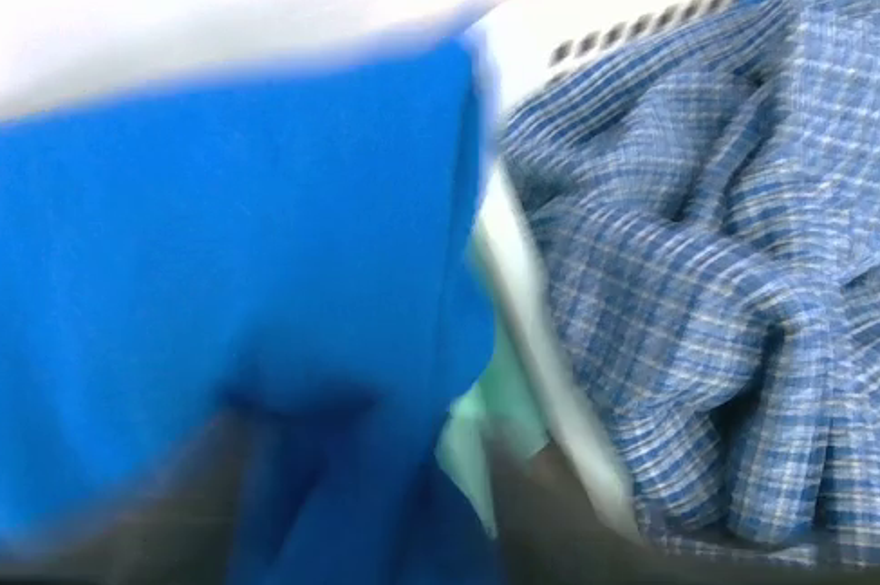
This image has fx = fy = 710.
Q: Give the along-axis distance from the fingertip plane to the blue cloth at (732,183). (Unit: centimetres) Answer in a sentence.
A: The axial distance from the jaws to the blue cloth at (732,183) is 8.1 cm.
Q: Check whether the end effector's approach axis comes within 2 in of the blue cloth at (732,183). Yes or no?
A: No.
